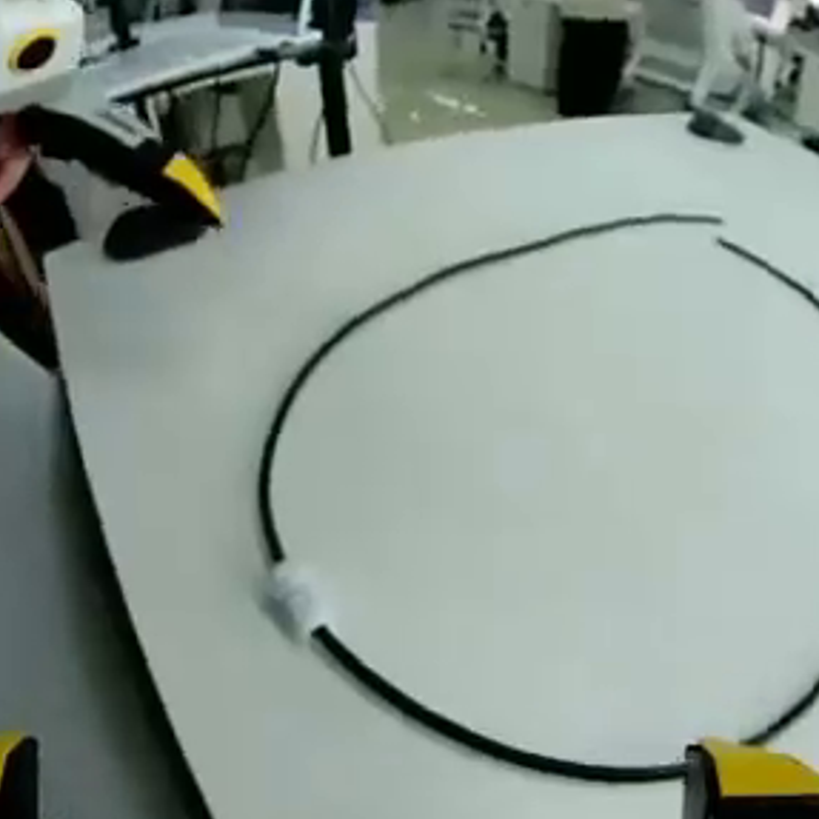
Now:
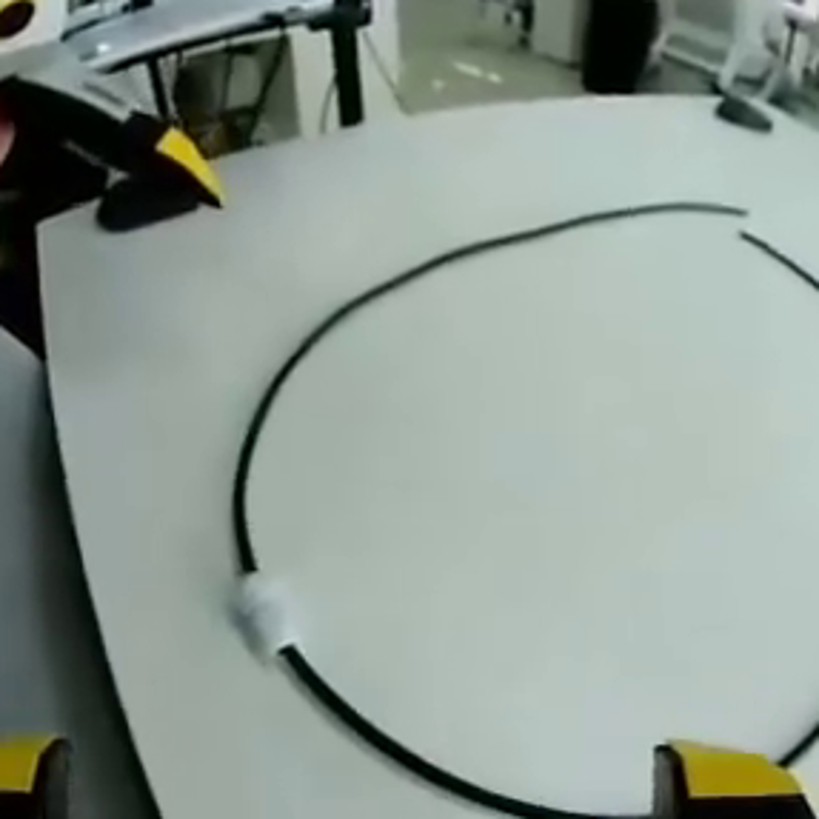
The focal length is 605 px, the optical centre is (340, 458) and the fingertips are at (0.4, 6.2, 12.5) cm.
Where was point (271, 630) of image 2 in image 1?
[303, 614]
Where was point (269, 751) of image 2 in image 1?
[305, 726]
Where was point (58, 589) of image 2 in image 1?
[86, 581]
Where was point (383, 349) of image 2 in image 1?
[392, 357]
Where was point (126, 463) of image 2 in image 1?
[150, 467]
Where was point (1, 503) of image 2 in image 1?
[26, 505]
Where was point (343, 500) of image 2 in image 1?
[363, 492]
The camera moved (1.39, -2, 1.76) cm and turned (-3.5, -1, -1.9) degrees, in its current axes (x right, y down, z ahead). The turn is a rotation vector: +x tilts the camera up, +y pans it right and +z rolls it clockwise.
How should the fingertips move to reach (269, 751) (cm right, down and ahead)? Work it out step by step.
Match in image 1: (305, 726)
Lens distortion: too large to triangulate
Estimated depth ~ 20.6 cm
Right of the camera ~ -2.7 cm
Down from the camera ~ 11.0 cm
Offset = (right, down, depth) - fingertips = (-2.7, 11.0, 20.6) - (0.4, 6.2, 12.5) = (-3.1, 4.8, 8.1) cm
Between the fingers? no
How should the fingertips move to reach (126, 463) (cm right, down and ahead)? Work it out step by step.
Match in image 1: (150, 467)
Lens distortion: small
Without the rotation = (150, 467) rotated by (3.5, 1, 1.9) degrees = (162, 424)
Shift in y = 424 - 463 = -39 px
Pixels from centre = 424 - 458 = -34 px
Depth = (focal length * move down - pixels from centre * move ahead) / shift = (605 * (-2) - (-34) * 1.76) / (-39) = (-1210 - (-59.84)) / (-39) = -1150.16 / (-39) = 29.5 cm
Right of the camera ~ -10.9 cm
Down from the camera ~ 0.3 cm
Offset = (right, down, depth) - fingertips = (-10.9, 0.3, 29.5) - (0.4, 6.2, 12.5) = (-11.3, -5.9, 17.0) cm
Between the fingers? no
